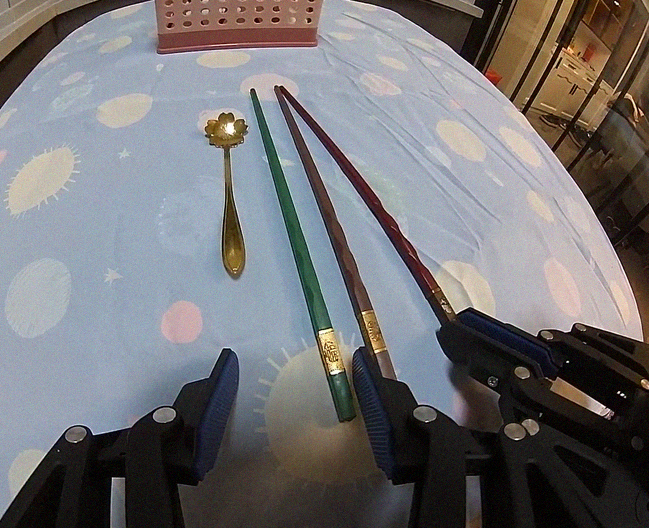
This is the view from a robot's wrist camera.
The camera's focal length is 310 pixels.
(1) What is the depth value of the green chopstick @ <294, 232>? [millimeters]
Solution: 159 mm
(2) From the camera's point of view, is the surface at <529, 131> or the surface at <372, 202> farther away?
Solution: the surface at <529, 131>
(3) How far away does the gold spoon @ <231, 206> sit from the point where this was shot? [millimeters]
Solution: 161 mm
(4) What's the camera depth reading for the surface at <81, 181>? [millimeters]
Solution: 150 mm
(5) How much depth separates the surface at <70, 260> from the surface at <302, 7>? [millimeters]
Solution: 132 mm
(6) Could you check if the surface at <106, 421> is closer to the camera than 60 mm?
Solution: no
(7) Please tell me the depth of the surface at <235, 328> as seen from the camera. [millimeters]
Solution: 129 mm
